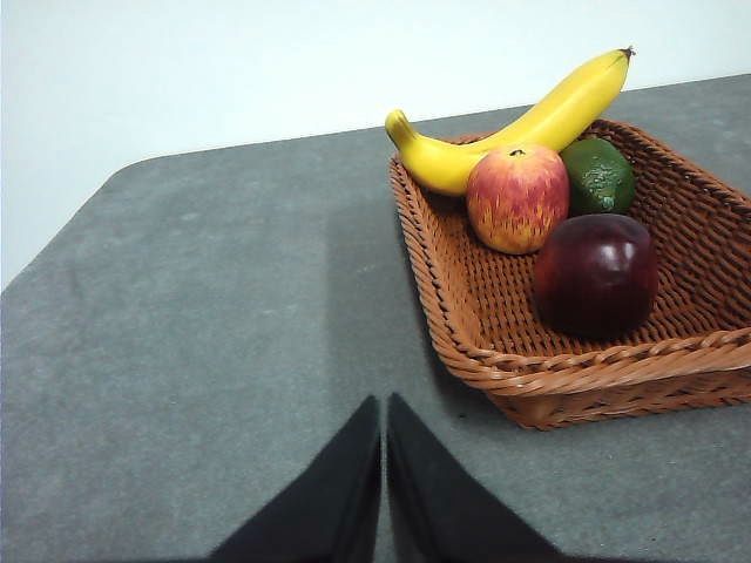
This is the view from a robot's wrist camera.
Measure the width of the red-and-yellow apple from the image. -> 0.068 m
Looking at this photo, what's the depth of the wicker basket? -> 0.208 m
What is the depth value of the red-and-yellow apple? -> 0.341 m
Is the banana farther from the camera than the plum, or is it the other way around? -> the banana
